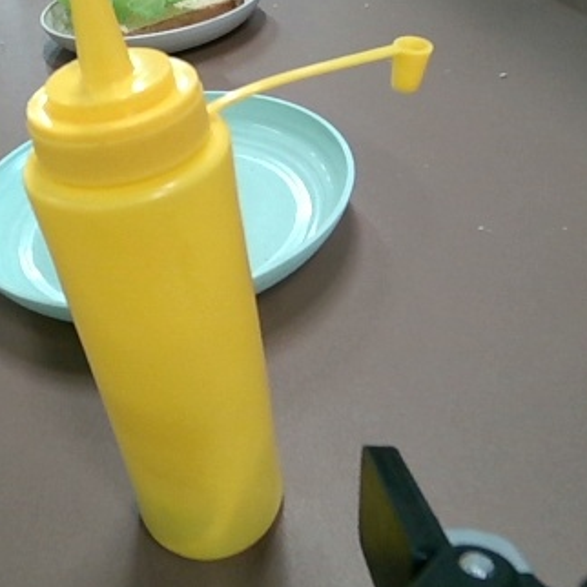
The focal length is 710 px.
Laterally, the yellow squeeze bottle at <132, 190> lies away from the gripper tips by 0.4 centimetres to the left.
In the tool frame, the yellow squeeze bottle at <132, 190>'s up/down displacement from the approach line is 6.5 centimetres up.
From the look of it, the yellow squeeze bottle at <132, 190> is 14.1 centimetres from the camera.
